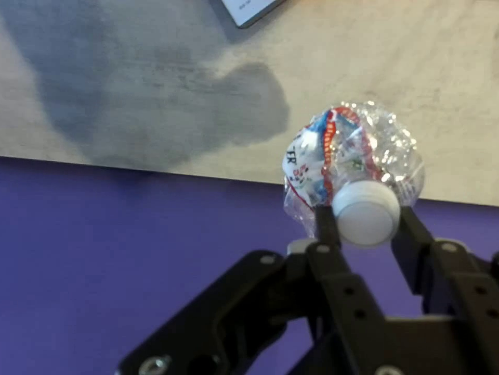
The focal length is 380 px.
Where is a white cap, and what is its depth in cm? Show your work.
Location: (365, 202)
Edges: (358, 181), (376, 245)
Size in the image = √((376 - 358)² + (245 - 181)²) = 66 px
True size ≈ 2.8 cm
Depth = focal length · true size / size in the image = 380 · 2.8 / 66 = 16.1 cm
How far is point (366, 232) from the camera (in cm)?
15.9
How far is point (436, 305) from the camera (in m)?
0.12
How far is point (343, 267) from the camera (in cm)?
11.5
